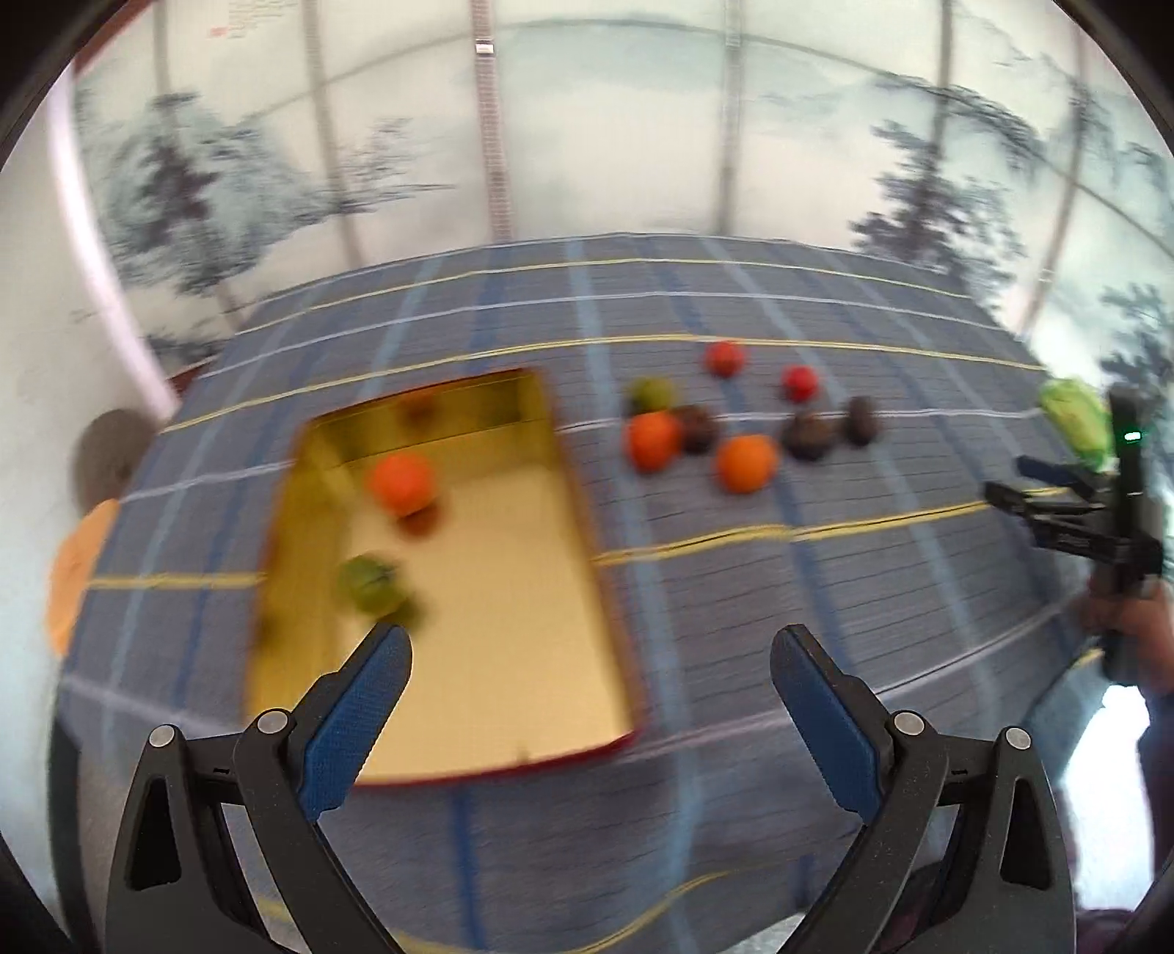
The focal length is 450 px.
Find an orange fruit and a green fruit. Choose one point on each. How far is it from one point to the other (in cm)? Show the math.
Orange fruit: pixel (748, 459), depth ≈ 26.4 cm
Green fruit: pixel (368, 581), depth ≈ 21.3 cm
Offset in the image plane ≈ 22.3 cm
Depth offset = 26.4 - 21.3 = 5.1 cm
Straight-line distance = sqrt(offset in the image plane^2 + depth offset^2) = sqrt(22.3^2 + 5.1^2) = 22.9 cm
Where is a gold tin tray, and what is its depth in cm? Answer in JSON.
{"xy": [523, 677], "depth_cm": 21.3}
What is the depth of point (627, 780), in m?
0.18
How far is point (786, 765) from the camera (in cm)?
17.4
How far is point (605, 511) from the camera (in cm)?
27.5
